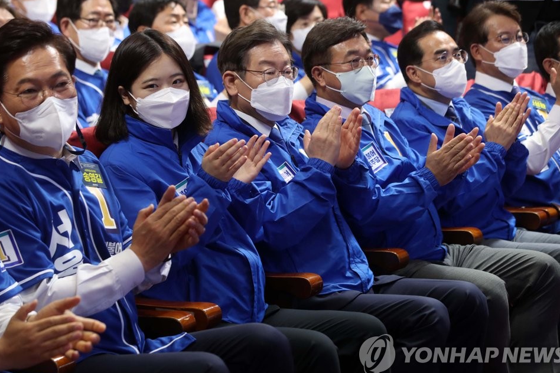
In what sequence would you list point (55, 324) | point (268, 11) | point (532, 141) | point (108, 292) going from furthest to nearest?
1. point (268, 11)
2. point (532, 141)
3. point (108, 292)
4. point (55, 324)

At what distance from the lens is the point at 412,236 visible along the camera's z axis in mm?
6801

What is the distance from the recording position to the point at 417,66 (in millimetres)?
8010

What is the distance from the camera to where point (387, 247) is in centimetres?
669

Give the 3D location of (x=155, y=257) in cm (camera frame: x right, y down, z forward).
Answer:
(-34, 19, 432)

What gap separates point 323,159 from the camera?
575 centimetres

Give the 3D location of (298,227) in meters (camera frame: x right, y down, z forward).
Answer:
(0.06, 0.15, 5.66)

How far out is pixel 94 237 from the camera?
4.64 meters

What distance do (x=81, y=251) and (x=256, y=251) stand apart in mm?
1094

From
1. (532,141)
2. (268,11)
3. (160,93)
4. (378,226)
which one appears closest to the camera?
(160,93)

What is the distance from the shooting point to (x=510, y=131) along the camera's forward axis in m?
7.33

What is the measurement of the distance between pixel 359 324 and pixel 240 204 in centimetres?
58

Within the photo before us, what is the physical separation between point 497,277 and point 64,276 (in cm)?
265

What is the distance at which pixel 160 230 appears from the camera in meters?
4.28

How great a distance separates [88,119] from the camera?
8.12m

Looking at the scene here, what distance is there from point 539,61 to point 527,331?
352 centimetres

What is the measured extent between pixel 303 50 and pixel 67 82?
2.85m

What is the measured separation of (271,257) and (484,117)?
290cm

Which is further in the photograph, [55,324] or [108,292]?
[108,292]

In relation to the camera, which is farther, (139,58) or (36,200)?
(139,58)

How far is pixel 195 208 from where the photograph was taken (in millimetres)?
4320

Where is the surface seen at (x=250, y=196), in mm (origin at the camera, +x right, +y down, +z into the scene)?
(-104, 34, 5582)
